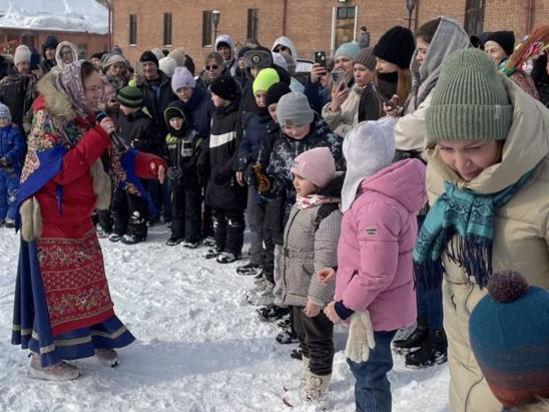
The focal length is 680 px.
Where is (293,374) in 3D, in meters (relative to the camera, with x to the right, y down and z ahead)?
(0.11, 1.06, 4.34)

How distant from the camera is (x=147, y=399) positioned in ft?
13.0

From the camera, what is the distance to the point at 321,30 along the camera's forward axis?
91.8ft

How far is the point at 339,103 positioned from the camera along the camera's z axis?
5639mm

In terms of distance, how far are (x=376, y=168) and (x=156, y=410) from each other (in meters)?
1.85

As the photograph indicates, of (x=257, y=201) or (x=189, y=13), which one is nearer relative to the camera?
(x=257, y=201)

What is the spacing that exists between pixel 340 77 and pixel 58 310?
3.51 metres

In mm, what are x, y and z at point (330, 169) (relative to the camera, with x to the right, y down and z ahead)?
(312, -208, 3876)

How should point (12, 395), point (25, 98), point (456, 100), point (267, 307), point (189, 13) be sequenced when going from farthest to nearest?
point (189, 13)
point (25, 98)
point (267, 307)
point (12, 395)
point (456, 100)

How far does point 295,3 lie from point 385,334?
88.7 ft

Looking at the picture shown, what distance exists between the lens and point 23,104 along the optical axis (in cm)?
829

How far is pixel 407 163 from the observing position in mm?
3225

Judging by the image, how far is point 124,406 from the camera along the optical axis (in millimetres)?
3861

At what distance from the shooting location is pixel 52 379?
13.3 feet

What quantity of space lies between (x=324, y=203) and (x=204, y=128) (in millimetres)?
3429

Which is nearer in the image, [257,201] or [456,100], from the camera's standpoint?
[456,100]

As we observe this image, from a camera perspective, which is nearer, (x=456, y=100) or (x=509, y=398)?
(x=509, y=398)

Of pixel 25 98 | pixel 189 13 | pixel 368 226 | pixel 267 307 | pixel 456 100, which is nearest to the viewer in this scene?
pixel 456 100

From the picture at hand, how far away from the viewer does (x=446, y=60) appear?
7.12ft

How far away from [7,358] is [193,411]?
1.39 m

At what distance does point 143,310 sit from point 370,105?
7.80 feet

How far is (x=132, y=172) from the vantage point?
4362mm

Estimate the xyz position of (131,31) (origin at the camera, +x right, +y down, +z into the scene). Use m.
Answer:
(-7.95, -9.71, 36.76)
